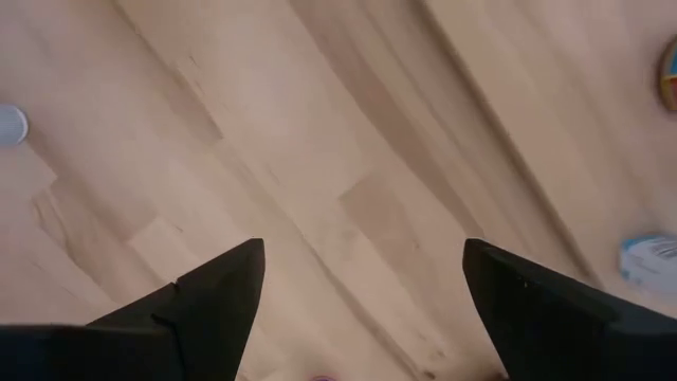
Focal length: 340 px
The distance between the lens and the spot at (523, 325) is 3.1 in.
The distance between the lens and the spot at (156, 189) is 12.1 in.
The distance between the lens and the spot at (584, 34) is 10.1 in.
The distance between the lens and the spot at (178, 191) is 12.1 in.
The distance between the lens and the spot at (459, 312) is 13.5 in.
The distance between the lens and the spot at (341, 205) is 12.5 in.
